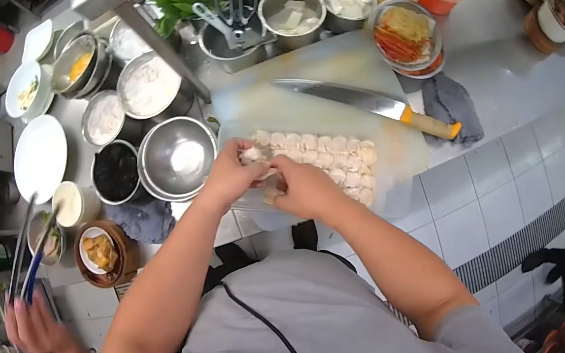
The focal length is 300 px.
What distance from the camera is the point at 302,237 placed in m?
1.402

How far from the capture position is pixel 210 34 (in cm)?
61.1

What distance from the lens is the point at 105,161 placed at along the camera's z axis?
22.77 inches

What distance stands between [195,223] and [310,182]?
7.39 inches

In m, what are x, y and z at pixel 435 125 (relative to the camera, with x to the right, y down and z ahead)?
(0.321, -0.102, 0.569)

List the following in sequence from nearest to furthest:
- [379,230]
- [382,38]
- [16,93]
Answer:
[379,230]
[382,38]
[16,93]

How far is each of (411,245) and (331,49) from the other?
44.8 centimetres

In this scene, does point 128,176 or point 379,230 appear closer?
point 379,230

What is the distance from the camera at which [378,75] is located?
60.9 cm

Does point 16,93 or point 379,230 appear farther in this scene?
point 16,93

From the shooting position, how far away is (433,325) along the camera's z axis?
0.340 m

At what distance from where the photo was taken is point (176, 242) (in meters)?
0.398

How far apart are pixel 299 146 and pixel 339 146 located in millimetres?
78

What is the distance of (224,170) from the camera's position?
469mm

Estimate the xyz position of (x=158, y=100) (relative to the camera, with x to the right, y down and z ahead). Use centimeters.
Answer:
(-27.8, -17.0, 62.8)

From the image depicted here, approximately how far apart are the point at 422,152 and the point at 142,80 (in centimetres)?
63.5

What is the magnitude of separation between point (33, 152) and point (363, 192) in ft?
2.845

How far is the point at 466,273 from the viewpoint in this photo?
4.627 ft

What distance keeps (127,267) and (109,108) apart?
38.7 centimetres

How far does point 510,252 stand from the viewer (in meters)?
1.347

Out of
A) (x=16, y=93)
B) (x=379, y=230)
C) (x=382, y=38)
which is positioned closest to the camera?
(x=379, y=230)

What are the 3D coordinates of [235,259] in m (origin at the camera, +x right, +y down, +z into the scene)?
(-0.223, 0.404, 1.428)
